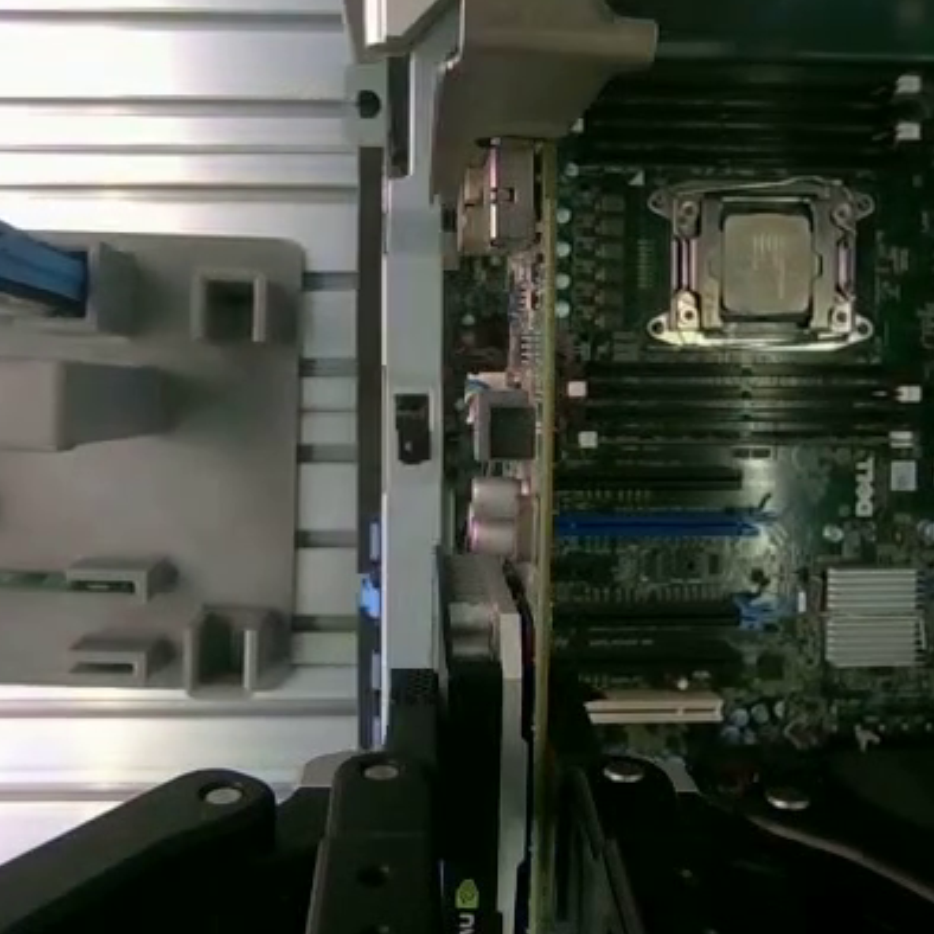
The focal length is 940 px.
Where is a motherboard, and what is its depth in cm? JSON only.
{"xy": [759, 354], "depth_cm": 41.7}
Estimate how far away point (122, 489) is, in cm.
42.7
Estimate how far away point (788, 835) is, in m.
0.094
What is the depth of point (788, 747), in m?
0.419
